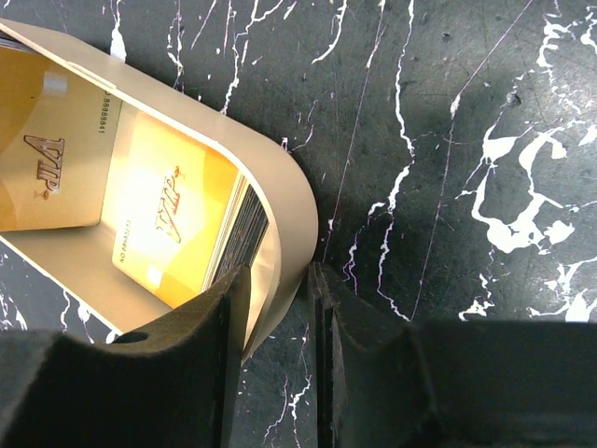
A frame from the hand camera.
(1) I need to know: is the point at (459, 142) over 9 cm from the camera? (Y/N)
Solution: Y.
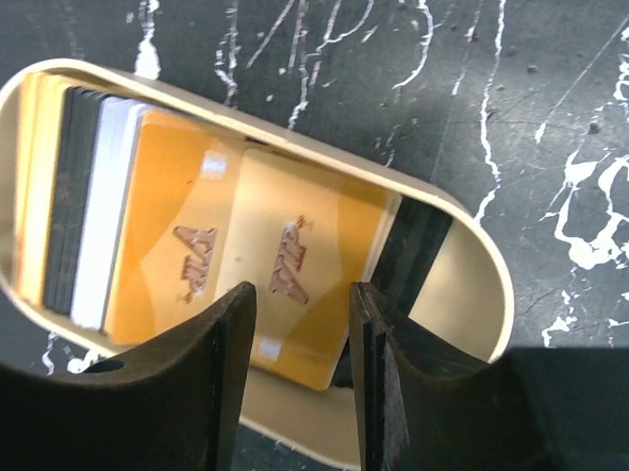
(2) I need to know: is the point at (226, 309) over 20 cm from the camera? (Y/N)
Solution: N.
